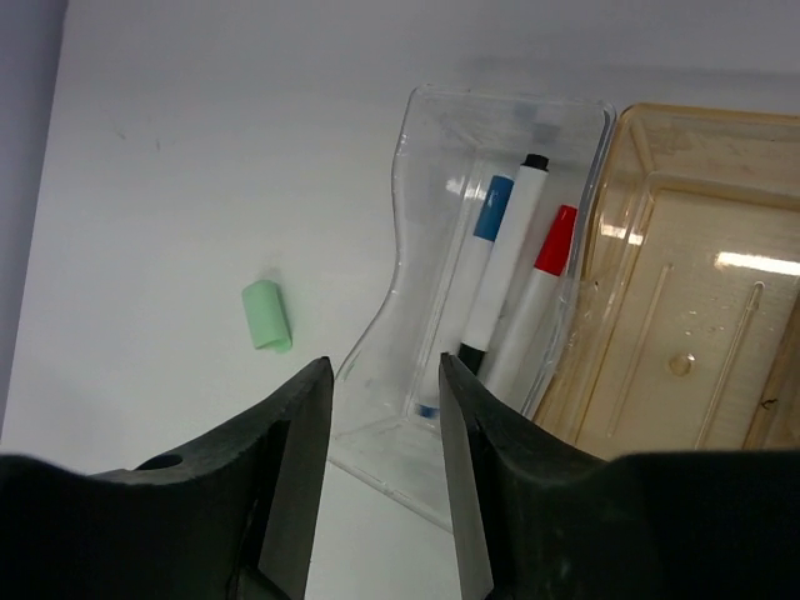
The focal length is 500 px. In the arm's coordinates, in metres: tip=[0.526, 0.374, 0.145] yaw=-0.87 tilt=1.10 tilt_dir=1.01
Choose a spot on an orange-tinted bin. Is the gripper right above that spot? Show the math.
Orange-tinted bin: pixel (700, 313)
Spot straight below the gripper: (503, 367)
Gap right in the image ≈ 0.083 m
Gap up in the image ≈ 0.021 m
Image right, in the arm's axes = (cos(yaw), sin(yaw)) = (cos(-0.87), sin(-0.87)) = (0.645, -0.764)
Image up, in the arm's axes = (-sin(yaw), cos(yaw)) = (0.764, 0.645)
Move = gap right × image right + gap up × image up = 0.083 × (0.645, -0.764) + 0.021 × (0.764, 0.645) = (0.070, -0.050) m
Goal = tip + move = (0.526, 0.374) + (0.070, -0.050) = (0.596, 0.324) m
Length of the move = √(0.070² + (-0.050)²) = 0.086 m
Lined up (within 0.02 m)? 0.086 ≥ 0.02, so no
